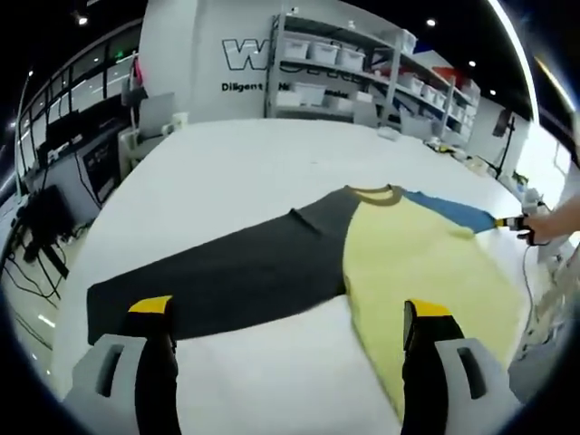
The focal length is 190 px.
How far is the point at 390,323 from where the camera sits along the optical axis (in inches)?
6.45

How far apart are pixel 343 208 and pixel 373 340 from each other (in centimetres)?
20.9

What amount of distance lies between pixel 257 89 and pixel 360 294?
2.633 meters

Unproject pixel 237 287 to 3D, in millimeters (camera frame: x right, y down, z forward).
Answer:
(-59, 74, 187)

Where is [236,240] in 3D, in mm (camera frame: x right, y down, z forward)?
(-74, 30, 237)

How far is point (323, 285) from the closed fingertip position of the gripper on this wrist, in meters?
0.086

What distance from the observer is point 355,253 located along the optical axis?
0.236 meters

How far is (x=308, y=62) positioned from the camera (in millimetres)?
1514

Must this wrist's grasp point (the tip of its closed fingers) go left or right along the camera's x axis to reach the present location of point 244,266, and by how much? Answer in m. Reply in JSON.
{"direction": "left", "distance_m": 0.054}

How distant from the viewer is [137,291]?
0.154m

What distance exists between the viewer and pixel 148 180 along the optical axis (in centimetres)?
34.3

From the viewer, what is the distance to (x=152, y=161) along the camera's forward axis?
1.391 ft

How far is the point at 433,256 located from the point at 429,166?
1.901 ft

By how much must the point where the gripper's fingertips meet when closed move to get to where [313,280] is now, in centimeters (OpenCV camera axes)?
(2.4, 2.0, 7.9)

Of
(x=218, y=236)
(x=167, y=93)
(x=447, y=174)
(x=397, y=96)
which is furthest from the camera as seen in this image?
(x=397, y=96)

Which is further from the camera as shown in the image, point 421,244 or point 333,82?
point 333,82

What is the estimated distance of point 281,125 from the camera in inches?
30.99

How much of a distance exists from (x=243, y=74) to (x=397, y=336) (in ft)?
8.899

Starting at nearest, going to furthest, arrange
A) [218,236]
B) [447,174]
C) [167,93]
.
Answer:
[218,236]
[447,174]
[167,93]

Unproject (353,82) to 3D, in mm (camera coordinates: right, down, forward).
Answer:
(908, -2023, 2292)

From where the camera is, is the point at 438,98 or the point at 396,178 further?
the point at 438,98

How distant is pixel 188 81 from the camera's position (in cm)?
154.3

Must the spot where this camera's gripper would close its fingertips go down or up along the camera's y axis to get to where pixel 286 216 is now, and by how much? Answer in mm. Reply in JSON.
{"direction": "up", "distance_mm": 52}

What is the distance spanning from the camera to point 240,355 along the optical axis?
132mm

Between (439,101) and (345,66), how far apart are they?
79.24 inches

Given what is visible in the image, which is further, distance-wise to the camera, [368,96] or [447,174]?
[368,96]

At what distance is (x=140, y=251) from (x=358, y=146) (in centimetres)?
70.6
